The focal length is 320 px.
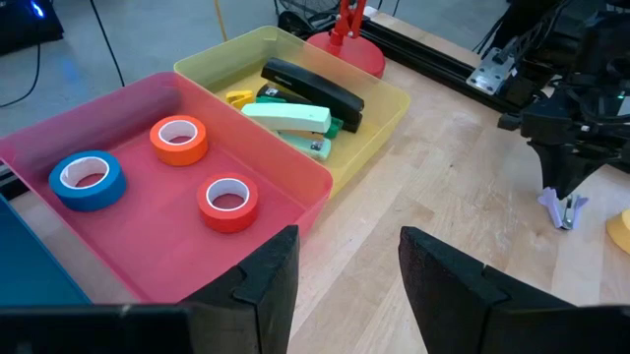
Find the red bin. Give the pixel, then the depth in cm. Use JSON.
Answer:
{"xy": [295, 182], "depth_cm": 34.7}

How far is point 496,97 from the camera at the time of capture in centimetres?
54.5

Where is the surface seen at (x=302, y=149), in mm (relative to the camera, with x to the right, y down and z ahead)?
(-19, -39, 409)

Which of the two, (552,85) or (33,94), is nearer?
(552,85)

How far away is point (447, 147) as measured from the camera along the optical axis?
467mm

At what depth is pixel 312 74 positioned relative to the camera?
0.439m

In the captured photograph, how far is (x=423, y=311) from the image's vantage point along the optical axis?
86 millimetres

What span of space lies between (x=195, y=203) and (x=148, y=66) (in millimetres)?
2142

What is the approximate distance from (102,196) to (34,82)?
2211 millimetres

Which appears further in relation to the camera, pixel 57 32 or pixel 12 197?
pixel 57 32

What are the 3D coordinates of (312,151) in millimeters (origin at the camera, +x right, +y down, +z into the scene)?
(-6, -37, 408)

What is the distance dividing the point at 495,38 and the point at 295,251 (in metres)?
0.817

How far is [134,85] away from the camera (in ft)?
1.166

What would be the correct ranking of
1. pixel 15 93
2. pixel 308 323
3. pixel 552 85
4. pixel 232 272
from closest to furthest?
pixel 232 272 < pixel 308 323 < pixel 552 85 < pixel 15 93

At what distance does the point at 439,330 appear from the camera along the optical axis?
3.08 inches

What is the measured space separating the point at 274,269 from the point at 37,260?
32.4 cm

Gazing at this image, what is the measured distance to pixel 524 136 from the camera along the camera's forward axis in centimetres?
37.6

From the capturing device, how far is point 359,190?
1.282 feet
